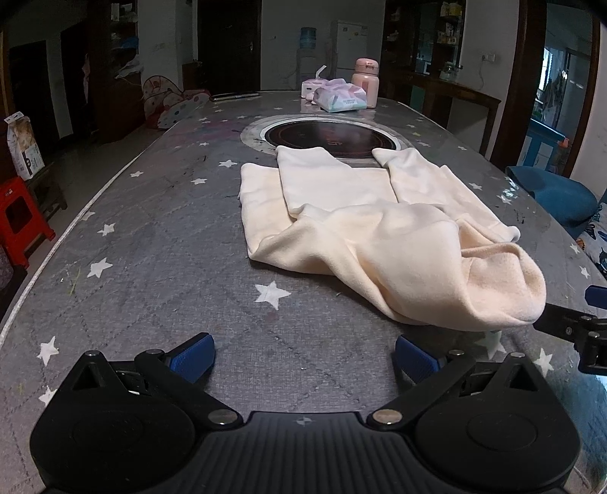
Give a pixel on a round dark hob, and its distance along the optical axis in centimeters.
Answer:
(326, 134), 48.3 centimeters

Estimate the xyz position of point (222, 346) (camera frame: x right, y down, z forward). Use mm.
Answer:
(-50, 47, 159)

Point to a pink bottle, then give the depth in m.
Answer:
(366, 81), 0.648 m

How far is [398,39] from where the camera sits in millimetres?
3184

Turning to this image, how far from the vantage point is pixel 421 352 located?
0.368 feet

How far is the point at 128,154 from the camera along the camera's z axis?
2.244 m

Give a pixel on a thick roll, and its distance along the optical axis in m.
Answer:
[505, 293], 0.116 m

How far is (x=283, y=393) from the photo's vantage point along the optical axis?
139mm

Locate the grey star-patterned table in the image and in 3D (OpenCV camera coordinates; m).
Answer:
[152, 246], at (-0.135, -0.018, 0.223)

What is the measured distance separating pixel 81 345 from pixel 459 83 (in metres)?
3.032

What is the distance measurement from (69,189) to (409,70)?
4598 millimetres

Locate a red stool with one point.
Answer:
[19, 220]

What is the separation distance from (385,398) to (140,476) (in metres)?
0.131

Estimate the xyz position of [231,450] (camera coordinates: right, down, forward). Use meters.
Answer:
(-0.015, 0.038, 0.048)

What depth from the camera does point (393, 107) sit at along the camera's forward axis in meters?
0.783

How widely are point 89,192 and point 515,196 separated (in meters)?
2.511

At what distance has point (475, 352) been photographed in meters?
0.158

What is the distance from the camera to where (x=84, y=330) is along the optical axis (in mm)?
153

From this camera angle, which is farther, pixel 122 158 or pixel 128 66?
pixel 128 66

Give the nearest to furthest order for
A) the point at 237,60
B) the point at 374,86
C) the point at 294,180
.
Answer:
the point at 294,180 → the point at 374,86 → the point at 237,60

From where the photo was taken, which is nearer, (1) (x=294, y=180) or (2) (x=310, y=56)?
(1) (x=294, y=180)

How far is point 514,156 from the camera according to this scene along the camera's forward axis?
6.232 ft

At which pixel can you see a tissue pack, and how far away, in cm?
(343, 98), 60.1 cm
